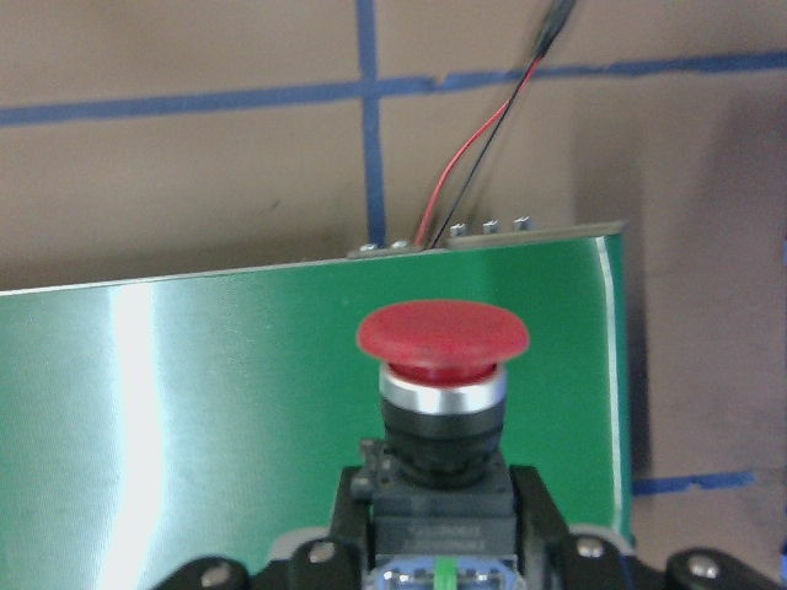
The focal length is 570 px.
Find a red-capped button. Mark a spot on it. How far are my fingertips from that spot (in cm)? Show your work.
Where the fingertips would meet: pixel (438, 500), depth ≈ 16.0 cm
Red-capped button: pixel (435, 341), depth ≈ 13.6 cm
Forward = object depth - fingertip depth = 13.6 - 16.0 = -2.4 cm
Right of the fingertips ≈ -0.2 cm
Down from the fingertips ≈ -4.7 cm
Straight-line distance = sqrt(forward^2 + right^2 + down^2) = sqrt((-2.4)^2 + (-0.2)^2 + (-4.7)^2) = 5.3 cm
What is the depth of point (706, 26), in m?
0.31
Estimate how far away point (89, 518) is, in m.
0.26
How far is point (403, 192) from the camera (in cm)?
31.8
